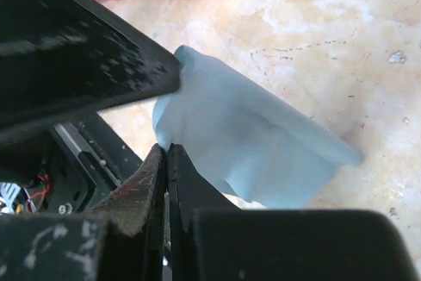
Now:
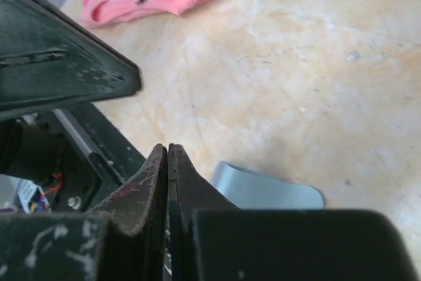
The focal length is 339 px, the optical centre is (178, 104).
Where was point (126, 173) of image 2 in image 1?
[121, 175]
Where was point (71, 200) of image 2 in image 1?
[61, 208]
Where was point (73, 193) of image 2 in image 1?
[63, 199]
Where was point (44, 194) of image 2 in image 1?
[30, 197]
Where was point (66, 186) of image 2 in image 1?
[54, 190]
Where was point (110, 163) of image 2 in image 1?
[103, 163]
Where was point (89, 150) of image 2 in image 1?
[79, 148]
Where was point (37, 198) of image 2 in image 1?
[22, 199]
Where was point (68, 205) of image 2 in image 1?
[57, 211]
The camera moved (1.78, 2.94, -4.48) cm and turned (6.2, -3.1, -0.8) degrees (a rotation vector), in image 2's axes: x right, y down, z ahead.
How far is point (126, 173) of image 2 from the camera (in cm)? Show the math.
Same point in image 1: (121, 175)
Lens distortion: small
Without the rotation = (121, 175) rotated by (-6.2, 3.1, 0.8) degrees = (137, 213)
Disparity in y = 213 − 173 = 40 px
Pixels from centre = 213 − 104 = 109 px
Depth = (focal length × move down − pixels from centre × move ahead) / disparity = (339 × 2.94 − 109 × (-4.48)) / 40 = (996.66 − (-488.32)) / 40 = 1484.98 / 40 = 37.1 cm
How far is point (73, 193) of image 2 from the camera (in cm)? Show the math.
Same point in image 1: (63, 199)
Lens distortion: small
Without the rotation = (63, 199) rotated by (-6.2, 3.1, 0.8) degrees = (78, 236)
Disparity in y = 236 − 193 = 43 px
Pixels from centre = 236 − 104 = 132 px
Depth = (focal length × move down − pixels from centre × move ahead) / disparity = (339 × 2.94 − 132 × (-4.48)) / 43 = (996.66 − (-591.36)) / 43 = 1588.02 / 43 = 36.9 cm
